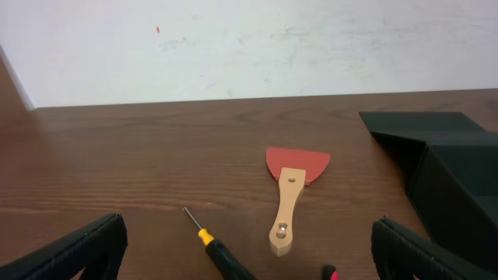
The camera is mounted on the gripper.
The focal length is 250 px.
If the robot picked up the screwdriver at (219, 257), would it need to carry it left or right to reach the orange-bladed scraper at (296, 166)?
Right.
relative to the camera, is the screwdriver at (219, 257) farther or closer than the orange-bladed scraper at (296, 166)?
Closer.
